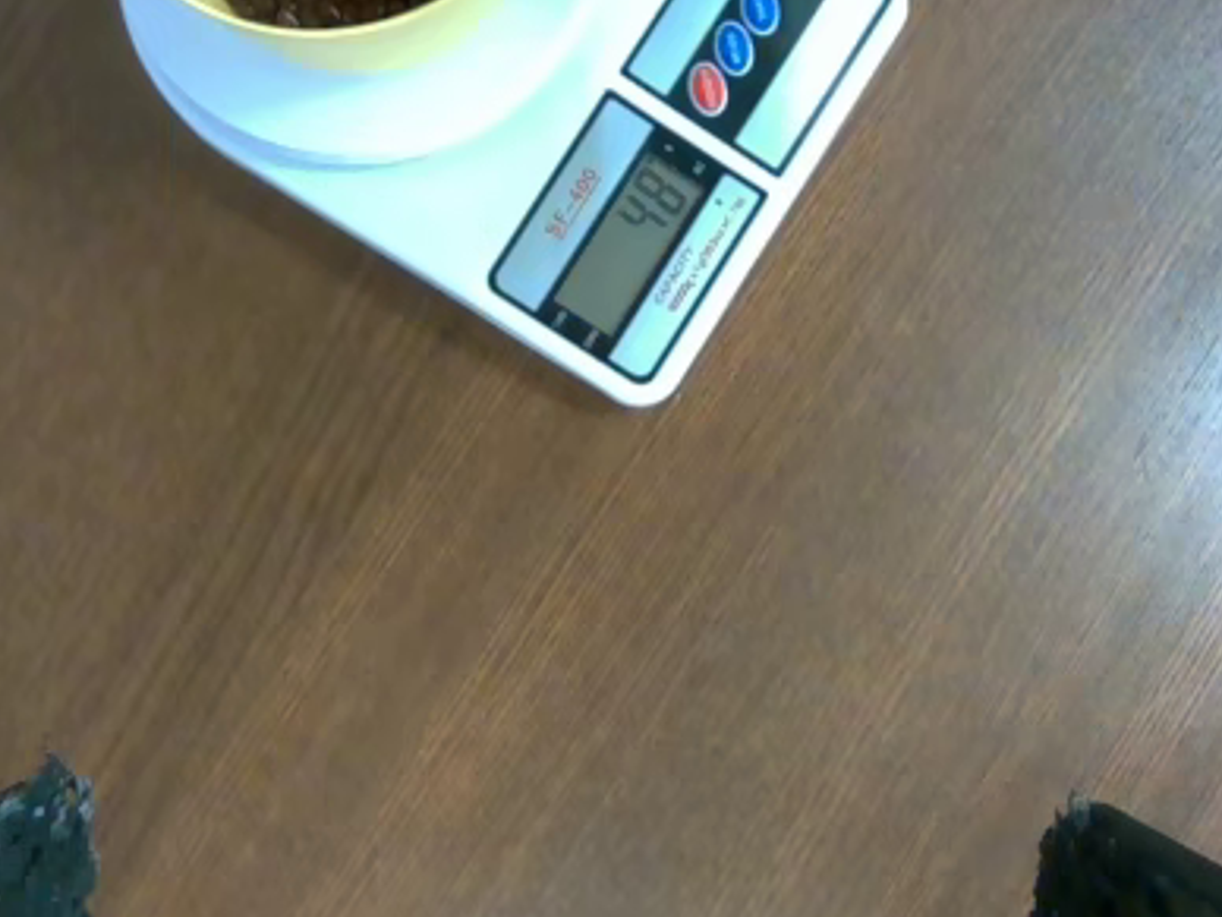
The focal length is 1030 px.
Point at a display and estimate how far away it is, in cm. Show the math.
Pixel: (659, 196)
Opposite edges: (582, 321), (675, 171)
Apparent size = sqrt((675 - 582)**2 + (321 - 171)**2) = 176 px
Physical size ~ 5.1 cm
Distance from the camera = focal length * physical size / apparent size = 1030 * 5.1 / 176 = 29.8 cm
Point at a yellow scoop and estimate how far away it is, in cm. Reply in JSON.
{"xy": [401, 42], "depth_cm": 25.0}
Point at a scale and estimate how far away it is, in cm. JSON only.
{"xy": [568, 168], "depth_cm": 29.3}
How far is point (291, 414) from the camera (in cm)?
31.3
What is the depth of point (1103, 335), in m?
0.307
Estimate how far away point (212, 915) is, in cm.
30.2
